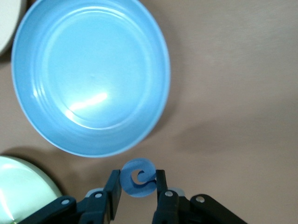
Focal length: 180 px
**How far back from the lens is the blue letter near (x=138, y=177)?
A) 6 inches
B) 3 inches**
A)

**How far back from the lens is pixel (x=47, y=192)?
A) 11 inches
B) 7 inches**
A)

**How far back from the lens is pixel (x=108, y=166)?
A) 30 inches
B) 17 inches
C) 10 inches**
C)

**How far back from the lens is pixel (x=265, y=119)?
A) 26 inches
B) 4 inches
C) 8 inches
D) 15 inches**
C)

